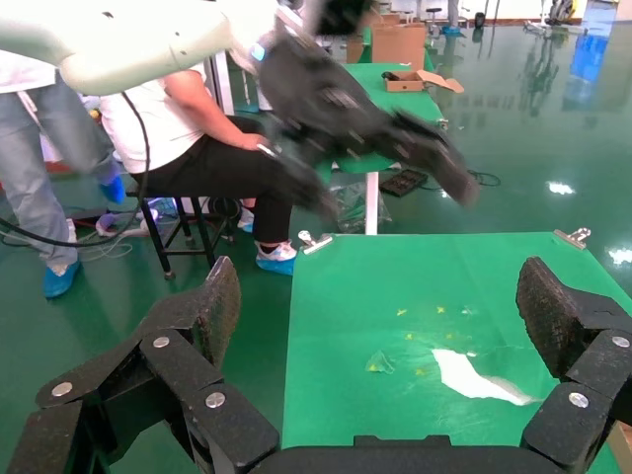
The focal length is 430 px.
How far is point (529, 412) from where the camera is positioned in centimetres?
54.8

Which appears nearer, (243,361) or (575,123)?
(243,361)

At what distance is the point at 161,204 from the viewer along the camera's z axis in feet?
8.218

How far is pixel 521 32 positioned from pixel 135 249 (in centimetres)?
564.3

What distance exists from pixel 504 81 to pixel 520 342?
4430 millimetres

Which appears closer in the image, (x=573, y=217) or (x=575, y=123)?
(x=573, y=217)

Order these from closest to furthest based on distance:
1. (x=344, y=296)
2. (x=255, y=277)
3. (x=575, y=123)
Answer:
(x=344, y=296) → (x=255, y=277) → (x=575, y=123)

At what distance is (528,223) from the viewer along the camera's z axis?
231.3cm

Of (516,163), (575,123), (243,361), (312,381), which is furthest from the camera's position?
(575,123)

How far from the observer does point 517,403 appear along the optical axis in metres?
0.561

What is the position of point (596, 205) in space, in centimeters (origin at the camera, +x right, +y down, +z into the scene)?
(164.8, -18.3, 239.6)

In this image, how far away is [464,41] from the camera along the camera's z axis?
17.237 ft

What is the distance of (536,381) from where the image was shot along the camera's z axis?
58.9cm

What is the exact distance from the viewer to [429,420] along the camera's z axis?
1.813ft

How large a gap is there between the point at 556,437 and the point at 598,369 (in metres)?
0.025

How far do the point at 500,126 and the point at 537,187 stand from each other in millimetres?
1051

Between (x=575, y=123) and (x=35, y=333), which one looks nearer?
(x=35, y=333)

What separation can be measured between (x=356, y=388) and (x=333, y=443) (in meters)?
0.091

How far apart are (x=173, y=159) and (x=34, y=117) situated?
695mm

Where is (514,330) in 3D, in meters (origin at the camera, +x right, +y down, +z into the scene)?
(0.325, 0.153, 0.677)

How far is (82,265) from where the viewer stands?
226.5 centimetres

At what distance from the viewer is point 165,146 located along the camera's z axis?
1514 mm

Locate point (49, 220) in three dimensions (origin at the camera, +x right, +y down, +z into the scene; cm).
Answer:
(-114.8, -7.0, 194.6)
